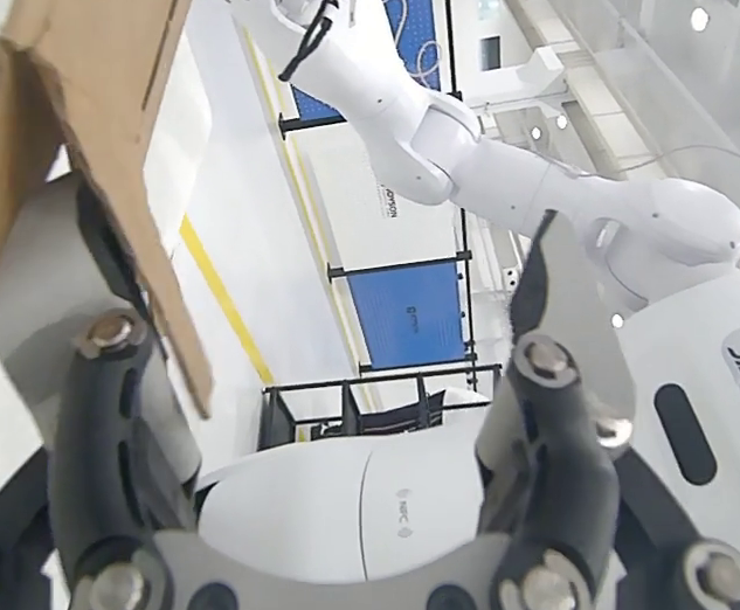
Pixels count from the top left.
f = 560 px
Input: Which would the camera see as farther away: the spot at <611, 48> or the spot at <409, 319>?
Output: the spot at <611, 48>
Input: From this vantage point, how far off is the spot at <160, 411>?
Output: 0.09 m
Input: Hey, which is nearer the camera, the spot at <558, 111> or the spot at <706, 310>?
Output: the spot at <706, 310>
